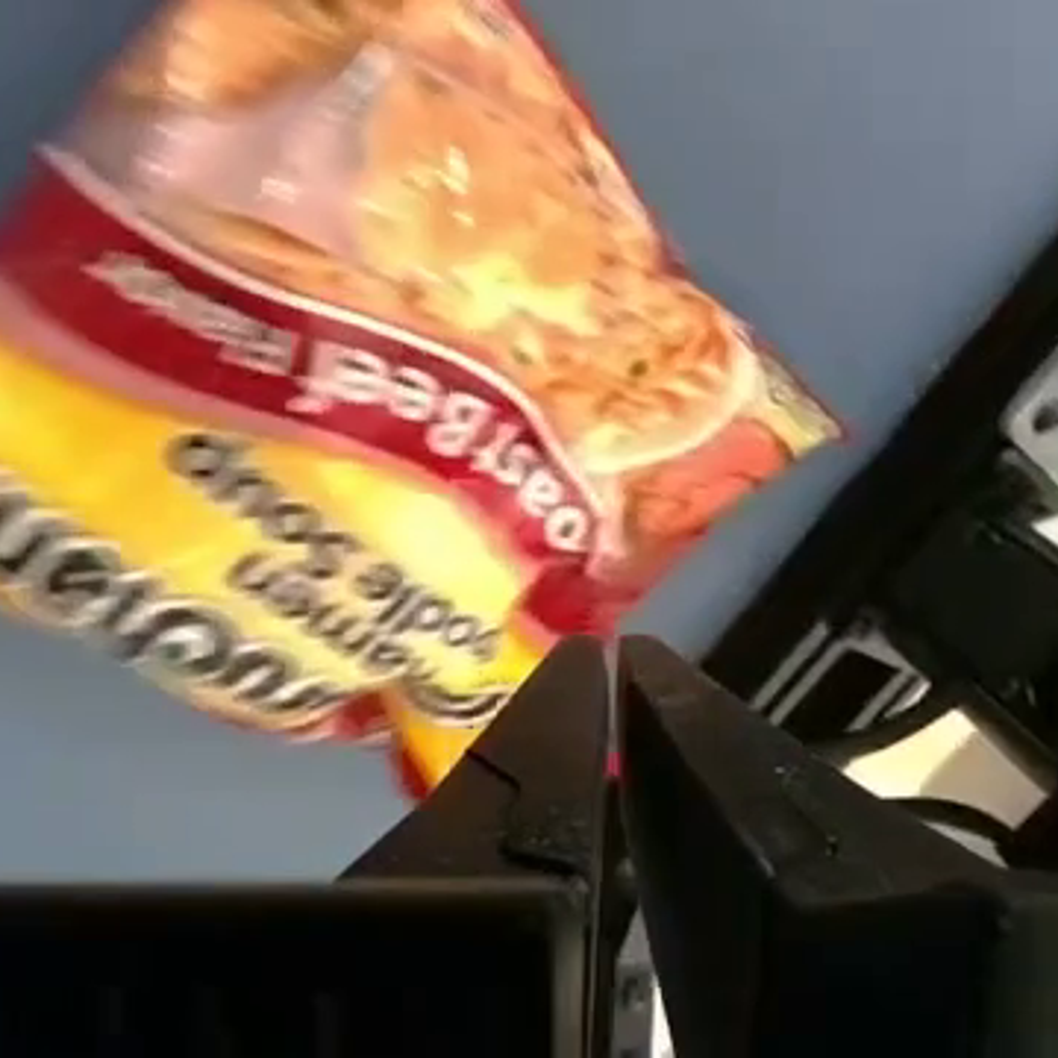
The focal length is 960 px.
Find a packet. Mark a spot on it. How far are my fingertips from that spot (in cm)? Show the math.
Where the fingertips would meet: pixel (629, 685), depth ≈ 10.9 cm
Packet: pixel (318, 409), depth ≈ 12.4 cm
Ahead = object depth - fingertip depth = 12.4 - 10.9 = 1.5 cm
Right of the fingertips ≈ -3.9 cm
Down from the fingertips ≈ -3.3 cm
Distance = √(ahead² + right² + down²) = √(1.5² + (-3.9)² + (-3.3)²) = 5.3 cm
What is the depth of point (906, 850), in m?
0.061
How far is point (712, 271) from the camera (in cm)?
19.3
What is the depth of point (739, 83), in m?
0.173
